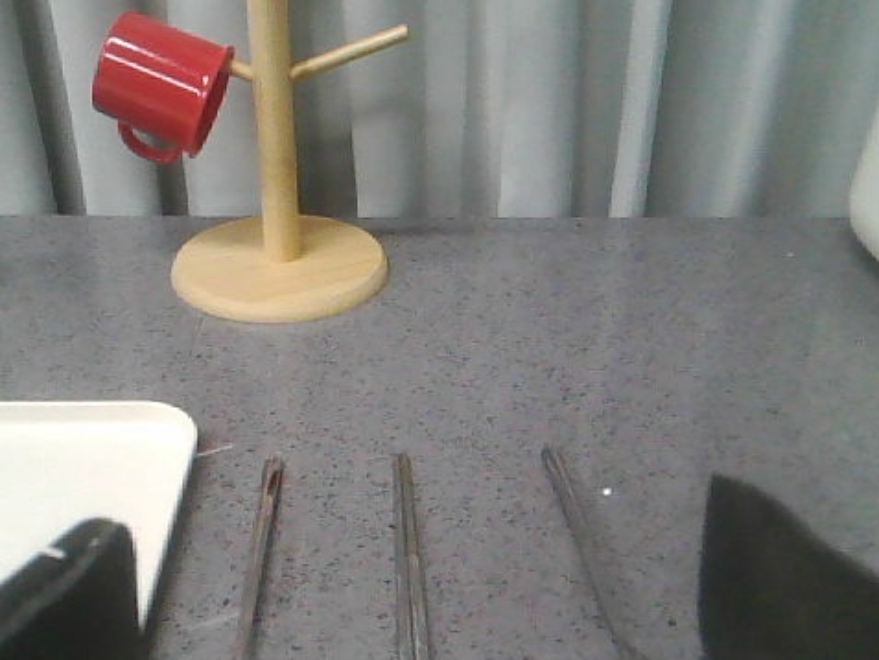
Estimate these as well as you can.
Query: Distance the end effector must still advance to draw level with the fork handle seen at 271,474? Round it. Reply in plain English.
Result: The axial distance from the jaws to the fork handle seen at 271,474 is 30 centimetres.
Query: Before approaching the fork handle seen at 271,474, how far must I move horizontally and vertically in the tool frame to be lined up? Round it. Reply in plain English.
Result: Aligning the claw with the fork handle seen at 271,474 in the end effector's frame takes 7 centimetres left and 15 centimetres down.
